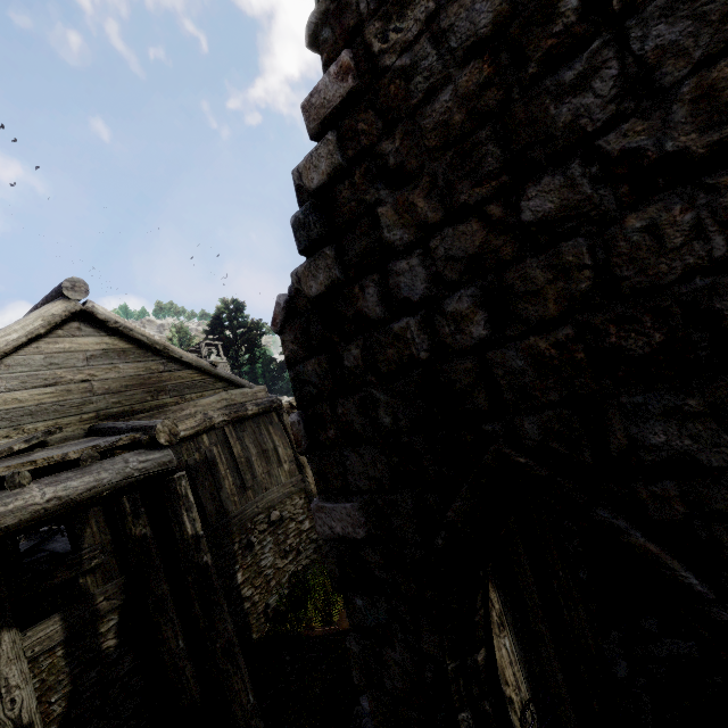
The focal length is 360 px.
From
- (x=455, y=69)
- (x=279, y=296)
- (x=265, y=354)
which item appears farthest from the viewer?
(x=265, y=354)

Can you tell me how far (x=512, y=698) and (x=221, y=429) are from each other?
26.8 feet

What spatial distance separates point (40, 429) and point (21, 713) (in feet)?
13.4

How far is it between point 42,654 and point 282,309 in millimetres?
6758

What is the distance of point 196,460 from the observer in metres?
8.45

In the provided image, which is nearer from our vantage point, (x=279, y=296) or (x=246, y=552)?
(x=279, y=296)

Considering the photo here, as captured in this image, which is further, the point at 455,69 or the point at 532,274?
the point at 455,69

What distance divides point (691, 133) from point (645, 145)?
6.1 inches

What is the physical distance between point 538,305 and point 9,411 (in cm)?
822

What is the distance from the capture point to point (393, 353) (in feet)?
8.89

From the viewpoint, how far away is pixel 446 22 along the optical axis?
2236 mm

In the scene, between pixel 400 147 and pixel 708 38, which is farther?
pixel 400 147

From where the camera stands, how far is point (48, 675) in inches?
217

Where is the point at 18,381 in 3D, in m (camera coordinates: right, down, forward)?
(-6.02, 0.31, 6.35)

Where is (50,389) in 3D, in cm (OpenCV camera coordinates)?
(-577, 47, 670)

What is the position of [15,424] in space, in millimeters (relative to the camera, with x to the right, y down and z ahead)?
(-5960, 1040, 6223)

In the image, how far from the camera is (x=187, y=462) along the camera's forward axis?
8.28m

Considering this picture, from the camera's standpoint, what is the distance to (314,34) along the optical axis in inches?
118

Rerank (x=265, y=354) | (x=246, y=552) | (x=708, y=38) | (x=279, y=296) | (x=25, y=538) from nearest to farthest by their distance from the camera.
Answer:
1. (x=708, y=38)
2. (x=279, y=296)
3. (x=246, y=552)
4. (x=25, y=538)
5. (x=265, y=354)

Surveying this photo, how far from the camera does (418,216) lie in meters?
2.48

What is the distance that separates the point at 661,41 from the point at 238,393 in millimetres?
9996

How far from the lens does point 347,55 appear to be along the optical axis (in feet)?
8.98

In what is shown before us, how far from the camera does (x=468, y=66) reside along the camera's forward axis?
2170 millimetres
